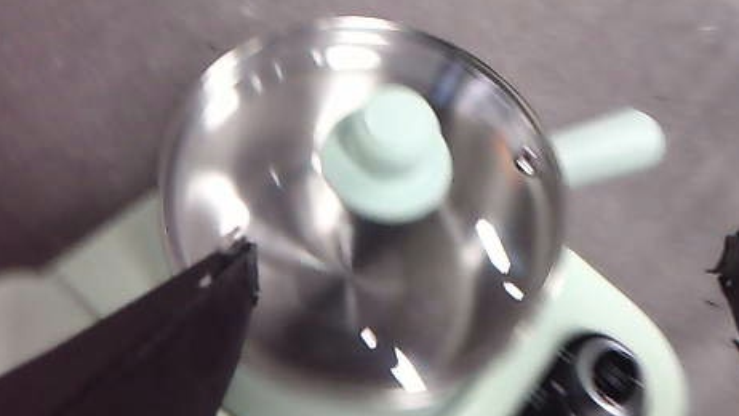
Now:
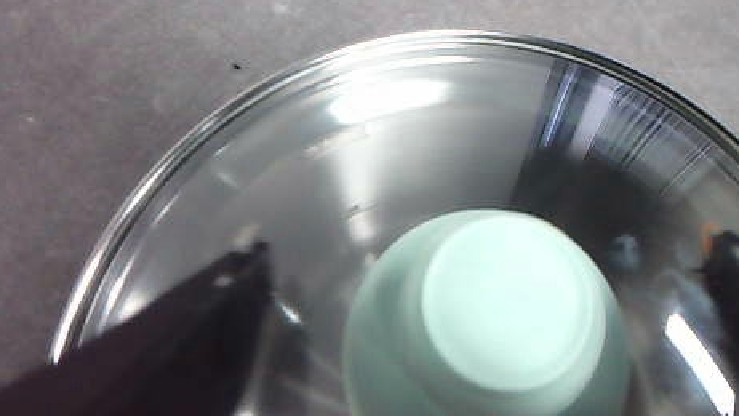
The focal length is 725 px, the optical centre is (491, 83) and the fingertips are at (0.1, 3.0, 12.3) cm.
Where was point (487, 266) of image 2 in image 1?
[393, 108]
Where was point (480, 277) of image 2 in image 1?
[389, 111]
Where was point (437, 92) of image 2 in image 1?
[372, 60]
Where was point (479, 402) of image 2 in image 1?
[382, 153]
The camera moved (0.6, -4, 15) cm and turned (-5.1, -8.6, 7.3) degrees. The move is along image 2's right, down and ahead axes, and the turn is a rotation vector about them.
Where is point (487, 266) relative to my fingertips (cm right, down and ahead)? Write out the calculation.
Match in image 1: (393, 108)
Lens distortion: small
Without the rotation = (393, 108) rotated by (5.1, 8.6, -7.3) degrees = (502, 49)
Parallax in y = 49 - 266 = -217 px
Pixels from centre = 49 - 83 = -34 px
Depth = (focal length · move down - pixels from centre · move ahead) / parallax = (725 · (-4) - (-34) · 15) / (-217) = (-2900 - (-510)) / (-217) = -2390 / (-217) = 11.0 cm
Right of the camera = (x - centre x) · depth / focal length = (487 - 491) · 11.0 / 725 = -0.1 cm
Down from the camera = (y - centre y) · depth / focal length = (266 - 83) · 11.0 / 725 = 2.8 cm
Offset = (right, down, depth) - fingertips = (-0.1, 2.8, 11.0) - (0.1, 3.0, 12.3) = (-0.2, -0.2, -1.3) cm
Between the fingers? yes
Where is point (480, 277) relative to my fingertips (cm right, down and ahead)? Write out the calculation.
Match in image 1: (389, 111)
Lens distortion: small
Without the rotation = (389, 111) rotated by (5.1, 8.6, -7.3) degrees = (499, 52)
Parallax in y = 52 - 277 = -225 px
Pixels from centre = 52 - 83 = -31 px
Depth = (focal length · move down - pixels from centre · move ahead) / parallax = (725 · (-4) - (-31) · 15) / (-225) = (-2900 - (-465)) / (-225) = -2435 / (-225) = 10.8 cm
Right of the camera = (x - centre x) · depth / focal length = (480 - 491) · 10.8 / 725 = -0.2 cm
Down from the camera = (y - centre y) · depth / focal length = (277 - 83) · 10.8 / 725 = 2.9 cm
Offset = (right, down, depth) - fingertips = (-0.2, 2.9, 10.8) - (0.1, 3.0, 12.3) = (-0.3, -0.1, -1.5) cm
Between the fingers? yes
